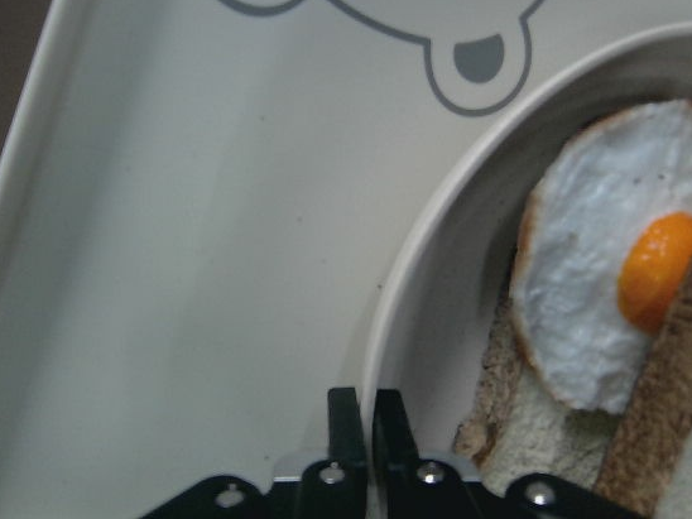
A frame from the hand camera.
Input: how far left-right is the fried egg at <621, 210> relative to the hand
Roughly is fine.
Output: 3 in right.
